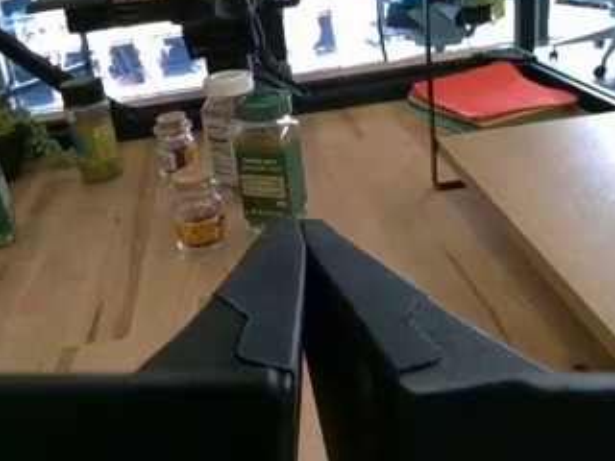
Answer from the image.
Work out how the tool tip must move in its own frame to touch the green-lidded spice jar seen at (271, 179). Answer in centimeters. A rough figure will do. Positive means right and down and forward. 1, 15, 36
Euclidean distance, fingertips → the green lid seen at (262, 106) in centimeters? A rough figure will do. 39
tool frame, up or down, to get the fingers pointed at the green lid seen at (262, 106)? down
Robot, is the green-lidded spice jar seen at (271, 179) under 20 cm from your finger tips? No
